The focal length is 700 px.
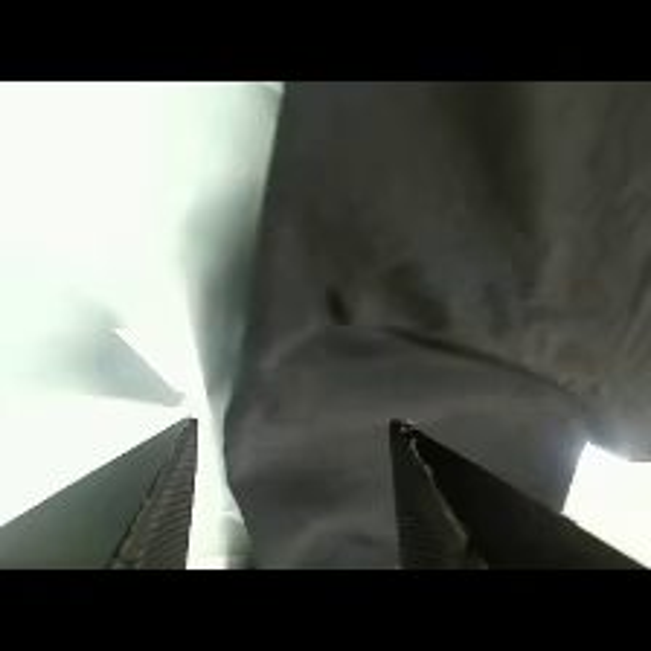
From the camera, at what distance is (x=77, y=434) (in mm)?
170

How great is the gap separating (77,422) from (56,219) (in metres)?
0.057

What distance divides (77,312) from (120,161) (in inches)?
1.38

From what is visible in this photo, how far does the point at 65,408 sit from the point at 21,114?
0.071 metres

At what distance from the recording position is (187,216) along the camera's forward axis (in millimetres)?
146

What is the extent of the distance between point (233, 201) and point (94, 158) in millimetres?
32

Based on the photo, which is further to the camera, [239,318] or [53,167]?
[239,318]

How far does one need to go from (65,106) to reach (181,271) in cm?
4.6

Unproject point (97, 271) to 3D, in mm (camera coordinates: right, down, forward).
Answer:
(-42, -13, 143)

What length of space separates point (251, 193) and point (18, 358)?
61mm

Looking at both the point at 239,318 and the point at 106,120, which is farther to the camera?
the point at 239,318

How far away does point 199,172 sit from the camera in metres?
0.140

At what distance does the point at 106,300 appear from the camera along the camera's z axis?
0.149 metres

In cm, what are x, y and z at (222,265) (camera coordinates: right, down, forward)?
(-1.9, -1.6, 16.0)

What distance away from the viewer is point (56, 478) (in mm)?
176

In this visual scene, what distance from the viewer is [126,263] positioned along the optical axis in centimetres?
14.5

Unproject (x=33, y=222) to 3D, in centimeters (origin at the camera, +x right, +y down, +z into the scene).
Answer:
(-5.0, -2.1, 12.9)

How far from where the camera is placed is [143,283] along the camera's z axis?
0.495ft

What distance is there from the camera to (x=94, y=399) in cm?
16.5

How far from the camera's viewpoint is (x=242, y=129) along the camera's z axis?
13.9 centimetres
